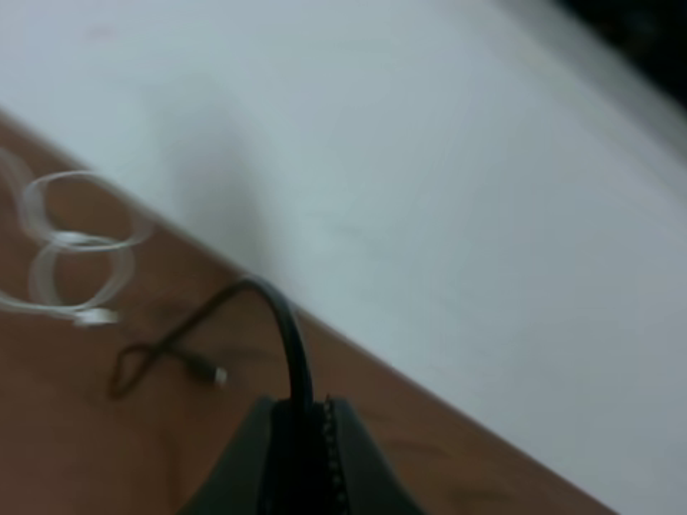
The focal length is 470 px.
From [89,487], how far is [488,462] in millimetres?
458

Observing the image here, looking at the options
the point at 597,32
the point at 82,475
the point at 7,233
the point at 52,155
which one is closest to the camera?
the point at 597,32

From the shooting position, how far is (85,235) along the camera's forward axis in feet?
1.47

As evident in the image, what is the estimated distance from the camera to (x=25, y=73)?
1.417ft

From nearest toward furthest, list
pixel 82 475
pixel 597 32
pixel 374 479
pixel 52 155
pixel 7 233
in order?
pixel 374 479 → pixel 597 32 → pixel 82 475 → pixel 7 233 → pixel 52 155

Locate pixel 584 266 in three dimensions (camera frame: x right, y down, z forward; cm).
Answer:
(20.1, 0.8, 40.7)

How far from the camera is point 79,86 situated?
1.391ft

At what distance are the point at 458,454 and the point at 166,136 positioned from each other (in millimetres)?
492

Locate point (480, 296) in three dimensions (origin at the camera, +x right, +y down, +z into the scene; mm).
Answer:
(131, 38, 462)

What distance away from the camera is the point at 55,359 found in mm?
379

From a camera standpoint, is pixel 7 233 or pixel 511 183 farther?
pixel 7 233

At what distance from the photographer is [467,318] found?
486 millimetres

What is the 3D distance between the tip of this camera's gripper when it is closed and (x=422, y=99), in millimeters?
304

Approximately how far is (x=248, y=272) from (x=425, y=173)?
24.6 cm

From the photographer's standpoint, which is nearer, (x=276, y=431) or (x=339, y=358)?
(x=276, y=431)

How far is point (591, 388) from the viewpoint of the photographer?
505 millimetres

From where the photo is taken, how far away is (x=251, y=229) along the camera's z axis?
1.601ft

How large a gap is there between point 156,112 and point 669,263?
1.485 feet

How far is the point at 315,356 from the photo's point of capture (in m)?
0.53

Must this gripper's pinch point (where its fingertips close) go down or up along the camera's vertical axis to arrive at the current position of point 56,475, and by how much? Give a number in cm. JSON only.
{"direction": "down", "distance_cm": 13.6}

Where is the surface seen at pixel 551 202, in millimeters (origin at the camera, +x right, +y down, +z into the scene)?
(161, -43, 376)

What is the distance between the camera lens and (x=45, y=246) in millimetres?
419

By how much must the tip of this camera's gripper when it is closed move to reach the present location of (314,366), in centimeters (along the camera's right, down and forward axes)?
(-2.5, 8.9, 42.6)

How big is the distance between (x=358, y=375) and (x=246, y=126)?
0.31 metres

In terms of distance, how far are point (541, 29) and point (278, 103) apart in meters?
0.20

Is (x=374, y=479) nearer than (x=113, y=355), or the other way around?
(x=374, y=479)

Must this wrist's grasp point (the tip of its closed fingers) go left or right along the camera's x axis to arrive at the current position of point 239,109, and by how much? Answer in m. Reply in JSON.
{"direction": "left", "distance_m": 0.081}
